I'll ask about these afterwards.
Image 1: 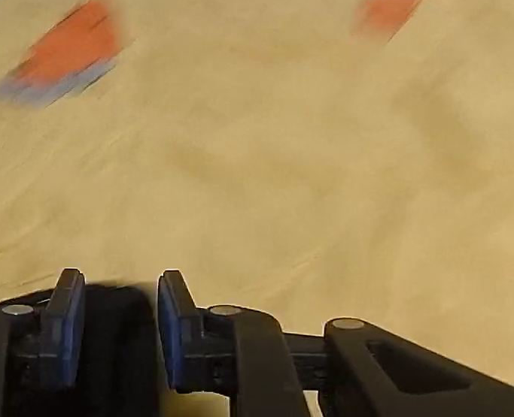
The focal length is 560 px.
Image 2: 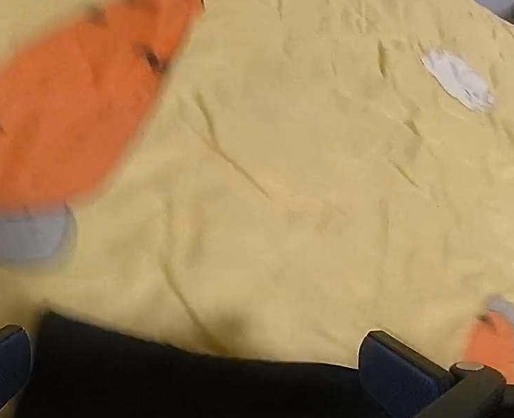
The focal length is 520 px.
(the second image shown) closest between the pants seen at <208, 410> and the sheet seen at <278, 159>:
The pants
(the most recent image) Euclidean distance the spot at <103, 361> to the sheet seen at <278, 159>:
6 in
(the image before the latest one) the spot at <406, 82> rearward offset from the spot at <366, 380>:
9 in
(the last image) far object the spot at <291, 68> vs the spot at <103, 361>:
The spot at <291, 68>
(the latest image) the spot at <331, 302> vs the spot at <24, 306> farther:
The spot at <331, 302>
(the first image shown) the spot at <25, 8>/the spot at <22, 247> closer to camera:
The spot at <22, 247>
